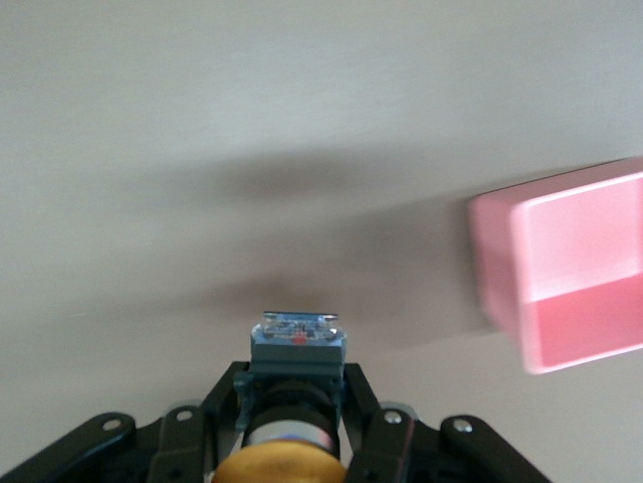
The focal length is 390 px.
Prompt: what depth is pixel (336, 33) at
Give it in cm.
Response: 24.7 cm

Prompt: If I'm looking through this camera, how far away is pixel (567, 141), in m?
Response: 0.277 m

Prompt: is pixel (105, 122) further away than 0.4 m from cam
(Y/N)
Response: N

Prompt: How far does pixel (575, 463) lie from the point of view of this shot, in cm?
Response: 34.7 cm

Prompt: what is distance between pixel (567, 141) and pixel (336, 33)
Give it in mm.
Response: 181 mm

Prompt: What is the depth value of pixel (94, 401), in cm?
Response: 28.8 cm

